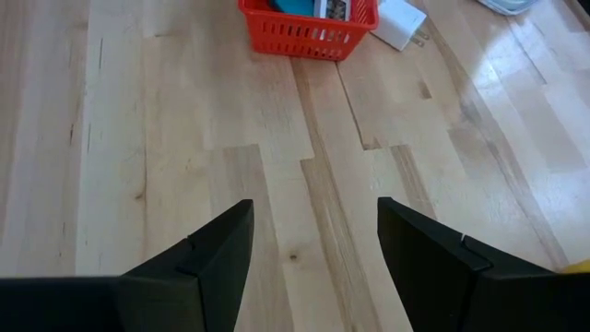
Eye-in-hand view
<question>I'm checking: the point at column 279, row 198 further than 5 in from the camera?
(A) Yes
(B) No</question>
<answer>(A)</answer>
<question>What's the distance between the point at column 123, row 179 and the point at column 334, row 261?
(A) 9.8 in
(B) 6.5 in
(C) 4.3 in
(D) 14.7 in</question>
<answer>(B)</answer>
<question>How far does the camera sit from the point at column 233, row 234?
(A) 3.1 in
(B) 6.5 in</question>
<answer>(A)</answer>
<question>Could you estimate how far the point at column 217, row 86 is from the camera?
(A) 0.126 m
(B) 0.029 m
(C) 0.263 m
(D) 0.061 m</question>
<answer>(C)</answer>
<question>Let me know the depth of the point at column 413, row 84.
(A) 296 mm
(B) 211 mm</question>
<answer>(A)</answer>
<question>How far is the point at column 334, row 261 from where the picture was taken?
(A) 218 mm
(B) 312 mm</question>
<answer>(A)</answer>
